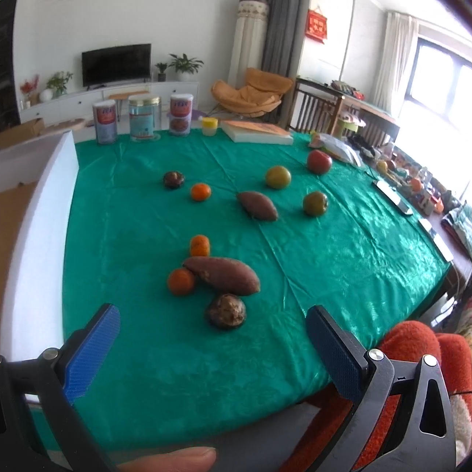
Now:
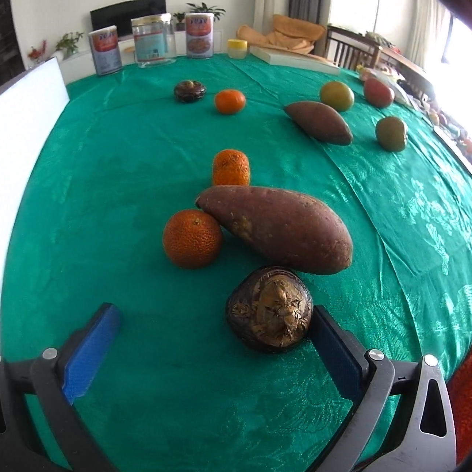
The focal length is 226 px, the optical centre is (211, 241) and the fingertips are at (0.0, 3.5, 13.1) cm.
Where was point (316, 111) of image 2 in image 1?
[255, 199]
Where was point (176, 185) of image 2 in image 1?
[170, 253]
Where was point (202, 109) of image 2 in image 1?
[182, 196]
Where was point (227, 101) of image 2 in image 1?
[198, 192]
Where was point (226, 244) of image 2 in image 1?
[198, 283]
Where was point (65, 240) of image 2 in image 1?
[107, 280]
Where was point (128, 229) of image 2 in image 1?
[146, 276]
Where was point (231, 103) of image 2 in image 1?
[201, 194]
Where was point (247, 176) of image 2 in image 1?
[208, 250]
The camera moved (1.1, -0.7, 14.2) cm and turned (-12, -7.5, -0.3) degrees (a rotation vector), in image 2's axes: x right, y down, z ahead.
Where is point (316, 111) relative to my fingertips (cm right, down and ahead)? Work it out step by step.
In image 1: (255, 199)
Lens distortion: too large to triangulate
Depth by eye ≈ 18.1 cm
Right of the camera ≈ 10.6 cm
Down from the camera ≈ -13.1 cm
Offset = (right, down, depth) - fingertips = (10.6, -13.1, 18.1) - (0.0, 3.5, 13.1) = (10.6, -16.6, 5.0) cm
Between the fingers? no
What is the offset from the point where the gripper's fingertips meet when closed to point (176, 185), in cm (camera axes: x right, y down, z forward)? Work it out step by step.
In image 1: (170, 253)
Lens distortion: small
Corrected for the turn = (170, 253) rotated by (12, 7.5, 0.3) degrees = (200, 205)
Disparity in x = 200 - 176 = 24 px
Pixels from centre = 200 - 211 = -11 px
Depth = (focal length · move right - pixels from centre · move ahead) / disparity = (226 · 1.1 - (-11) · 14.2) / 24 = (248.6 - (-156.2)) / 24 = 404.8 / 24 = 16.9 cm
Right of the camera = (x - centre x) · depth / focal length = (176 - 211) · 16.9 / 226 = -2.6 cm
Down from the camera = (y - centre y) · depth / focal length = (185 - 241) · 16.9 / 226 = -4.2 cm
Offset = (right, down, depth) - fingertips = (-2.6, -4.2, 16.9) - (0.0, 3.5, 13.1) = (-2.6, -7.7, 3.8) cm
Between the fingers? no
